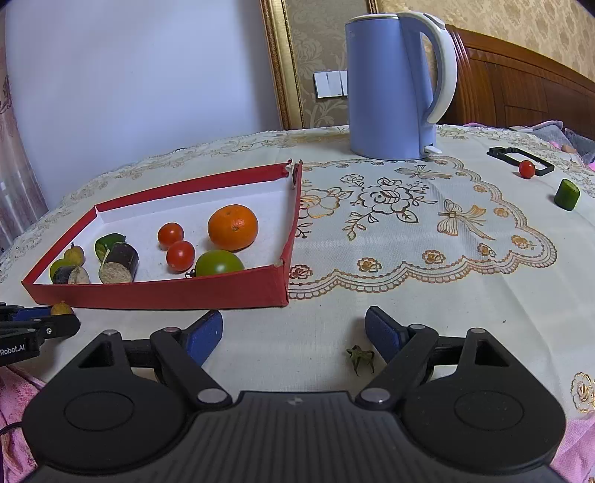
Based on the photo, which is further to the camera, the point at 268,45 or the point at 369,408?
the point at 268,45

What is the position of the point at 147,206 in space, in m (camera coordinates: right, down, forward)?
(-0.206, -0.058, 0.349)

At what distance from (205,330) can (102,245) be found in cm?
22.3

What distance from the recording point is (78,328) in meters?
0.184

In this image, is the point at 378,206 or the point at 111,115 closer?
the point at 378,206

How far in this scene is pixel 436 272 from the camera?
18.7 cm

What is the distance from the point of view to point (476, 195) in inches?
10.59

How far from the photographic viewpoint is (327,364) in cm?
14.4

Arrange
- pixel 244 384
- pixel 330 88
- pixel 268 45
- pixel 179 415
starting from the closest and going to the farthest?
pixel 179 415 < pixel 244 384 < pixel 268 45 < pixel 330 88

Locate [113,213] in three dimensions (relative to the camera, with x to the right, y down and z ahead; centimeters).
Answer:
(-27.5, -5.3, 35.6)

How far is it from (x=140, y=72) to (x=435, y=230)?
110.4cm

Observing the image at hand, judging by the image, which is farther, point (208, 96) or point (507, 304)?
point (208, 96)

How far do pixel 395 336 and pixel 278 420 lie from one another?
6.4cm

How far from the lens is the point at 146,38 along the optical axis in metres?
0.702

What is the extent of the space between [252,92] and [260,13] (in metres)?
0.308

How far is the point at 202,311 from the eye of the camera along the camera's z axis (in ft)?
0.622

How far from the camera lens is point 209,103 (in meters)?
0.884

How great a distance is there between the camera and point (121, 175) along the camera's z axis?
602 millimetres

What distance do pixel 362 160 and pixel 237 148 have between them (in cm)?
29.3

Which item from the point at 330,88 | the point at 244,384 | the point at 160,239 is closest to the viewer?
the point at 244,384

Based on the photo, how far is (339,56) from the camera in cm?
75.7

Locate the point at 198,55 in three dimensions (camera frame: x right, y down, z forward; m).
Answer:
(-0.345, -0.691, 0.781)

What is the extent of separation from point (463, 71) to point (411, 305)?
104.1 centimetres
